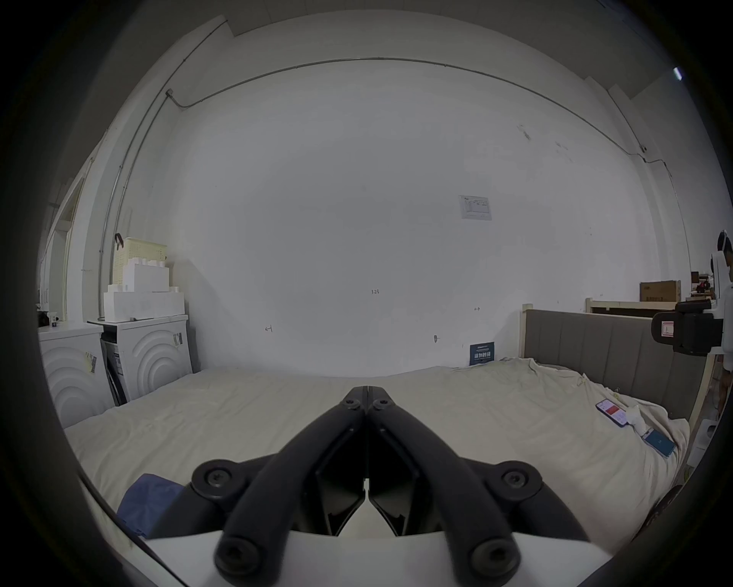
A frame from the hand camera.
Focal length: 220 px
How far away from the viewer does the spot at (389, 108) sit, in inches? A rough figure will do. 48 inches
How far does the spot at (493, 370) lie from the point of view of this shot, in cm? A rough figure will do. 99 centimeters
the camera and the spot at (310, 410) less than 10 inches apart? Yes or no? no
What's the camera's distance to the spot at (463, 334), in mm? 1189 millimeters
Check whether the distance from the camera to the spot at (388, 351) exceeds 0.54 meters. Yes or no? yes
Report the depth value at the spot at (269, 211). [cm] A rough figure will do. 121 centimeters
